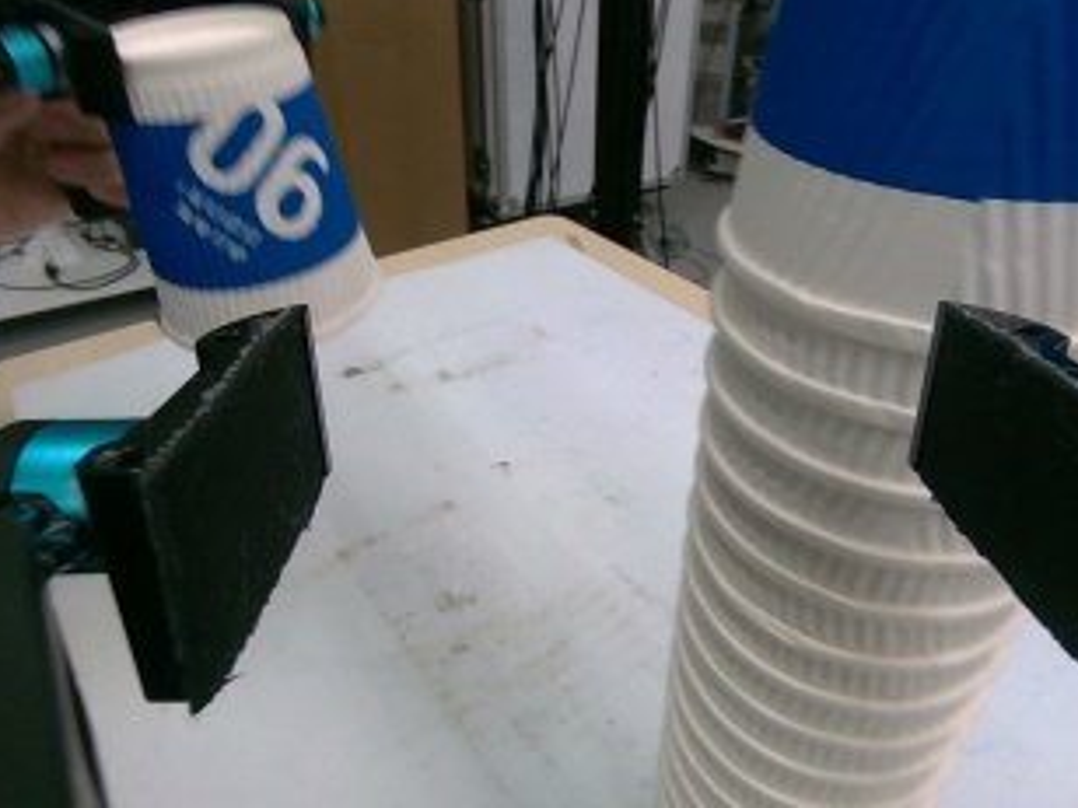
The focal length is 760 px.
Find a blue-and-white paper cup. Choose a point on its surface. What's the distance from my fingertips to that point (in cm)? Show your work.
Where the fingertips would meet: at (619, 431), depth ≈ 11.2 cm
Blue-and-white paper cup: at (232, 169), depth ≈ 23.0 cm
Ahead = object depth - fingertip depth = 23.0 - 11.2 = 11.8 cm
Right of the fingertips ≈ -10.8 cm
Down from the fingertips ≈ -7.3 cm
Total distance = √(ahead² + right² + down²) = √(11.8² + (-10.8)² + (-7.3)²) = 17.6 cm
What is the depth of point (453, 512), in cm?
46.3
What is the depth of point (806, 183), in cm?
12.0
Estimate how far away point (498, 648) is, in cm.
38.1
